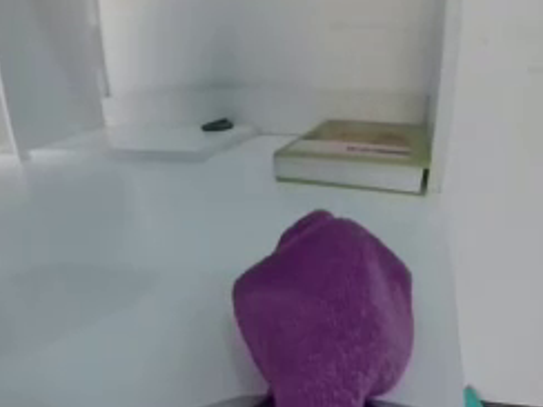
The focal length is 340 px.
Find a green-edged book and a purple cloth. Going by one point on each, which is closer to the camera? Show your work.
Green-edged book: at (357, 156), depth ≈ 33.0 cm
Purple cloth: at (323, 310), depth ≈ 10.1 cm
Compare the depths: 10.1 < 33.0
Closer to the camera: purple cloth
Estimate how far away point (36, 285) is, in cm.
18.9
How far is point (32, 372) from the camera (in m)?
0.128
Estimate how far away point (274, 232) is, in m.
0.256
